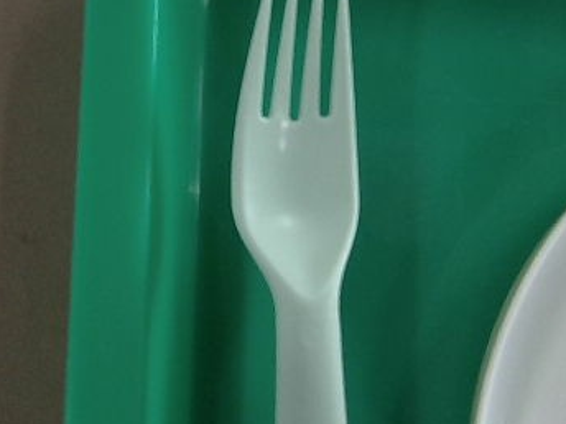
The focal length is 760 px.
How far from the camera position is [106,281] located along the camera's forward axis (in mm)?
144

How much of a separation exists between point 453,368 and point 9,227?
0.109 m

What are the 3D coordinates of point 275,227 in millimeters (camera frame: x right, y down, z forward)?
(-1, 3, 151)

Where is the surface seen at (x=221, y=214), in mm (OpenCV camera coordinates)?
(-14, 1, 177)

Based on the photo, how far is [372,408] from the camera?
18.4 cm

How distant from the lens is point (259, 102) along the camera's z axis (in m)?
0.162

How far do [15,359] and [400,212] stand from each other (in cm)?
9.6

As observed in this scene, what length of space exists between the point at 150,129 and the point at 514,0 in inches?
3.91

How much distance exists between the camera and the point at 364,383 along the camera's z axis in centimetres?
18.3

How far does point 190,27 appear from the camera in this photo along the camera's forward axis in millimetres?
170

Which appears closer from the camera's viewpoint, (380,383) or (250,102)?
(250,102)

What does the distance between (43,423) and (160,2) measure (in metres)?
0.099

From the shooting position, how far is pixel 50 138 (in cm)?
17.5

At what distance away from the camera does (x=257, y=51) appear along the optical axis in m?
0.167

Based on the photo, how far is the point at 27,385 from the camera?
0.176 metres

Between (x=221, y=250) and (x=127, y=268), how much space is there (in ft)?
0.120

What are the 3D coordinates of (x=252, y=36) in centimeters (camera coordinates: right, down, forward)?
(-0.7, -4.1, 17.7)

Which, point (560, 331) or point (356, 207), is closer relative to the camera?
point (356, 207)

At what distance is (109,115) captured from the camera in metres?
0.143

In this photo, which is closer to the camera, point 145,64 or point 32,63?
point 145,64

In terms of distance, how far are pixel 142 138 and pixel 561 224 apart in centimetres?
9.6
